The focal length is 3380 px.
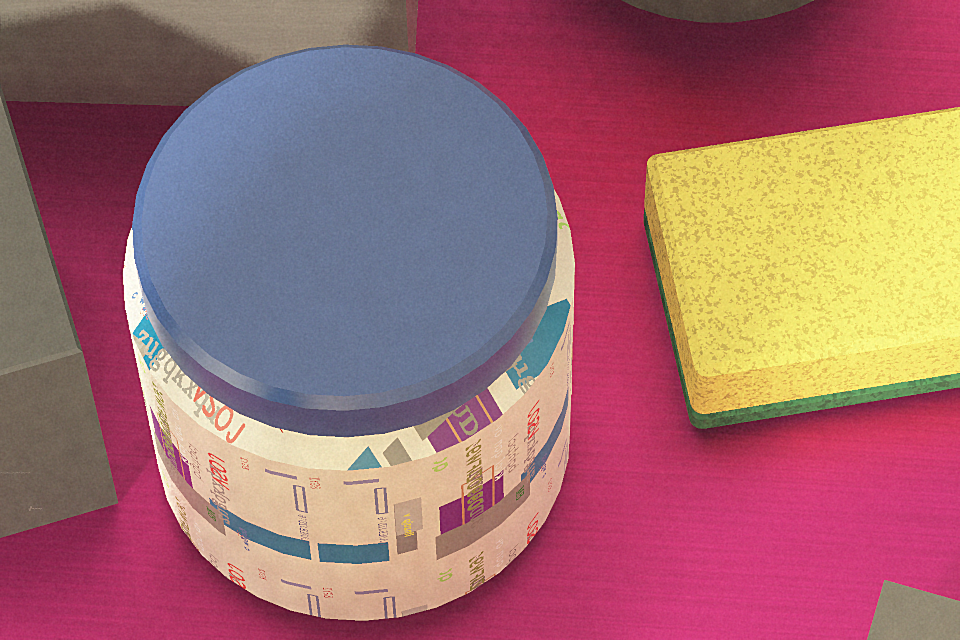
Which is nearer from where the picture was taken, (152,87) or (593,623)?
(593,623)

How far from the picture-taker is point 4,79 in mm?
774

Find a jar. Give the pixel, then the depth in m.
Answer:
(353, 330), 0.641 m

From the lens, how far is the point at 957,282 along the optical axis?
72.4 centimetres

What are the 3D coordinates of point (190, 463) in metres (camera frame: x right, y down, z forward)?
(-0.058, 0.029, 0.677)

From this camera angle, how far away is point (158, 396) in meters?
0.665

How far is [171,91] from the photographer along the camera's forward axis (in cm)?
77.5

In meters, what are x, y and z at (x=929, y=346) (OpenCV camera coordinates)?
(0.096, 0.006, 0.722)

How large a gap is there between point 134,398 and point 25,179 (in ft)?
0.240

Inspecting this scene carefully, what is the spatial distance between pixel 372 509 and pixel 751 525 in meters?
0.101

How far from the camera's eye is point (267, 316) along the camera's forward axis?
2.107 ft

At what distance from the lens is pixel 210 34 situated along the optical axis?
754 mm

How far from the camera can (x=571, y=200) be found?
76.7cm

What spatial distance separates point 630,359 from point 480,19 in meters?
0.097

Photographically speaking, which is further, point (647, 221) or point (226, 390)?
point (647, 221)

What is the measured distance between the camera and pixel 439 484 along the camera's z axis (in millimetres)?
662

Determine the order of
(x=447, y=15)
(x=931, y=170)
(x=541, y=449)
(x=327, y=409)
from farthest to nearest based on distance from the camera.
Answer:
(x=447, y=15)
(x=931, y=170)
(x=541, y=449)
(x=327, y=409)

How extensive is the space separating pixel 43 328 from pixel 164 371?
0.100ft
